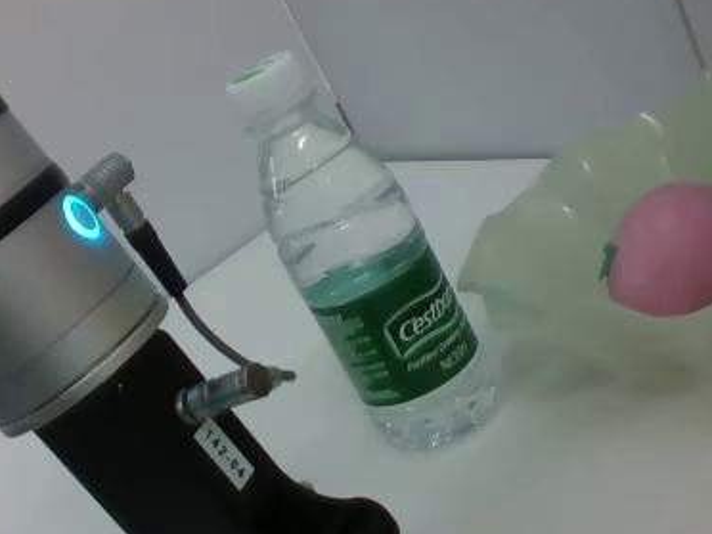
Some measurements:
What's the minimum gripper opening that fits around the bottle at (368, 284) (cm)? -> 5.9 cm
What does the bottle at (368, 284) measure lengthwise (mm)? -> 181 mm
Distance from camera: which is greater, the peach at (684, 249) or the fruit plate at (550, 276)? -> The fruit plate
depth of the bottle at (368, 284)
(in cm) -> 47.8 cm
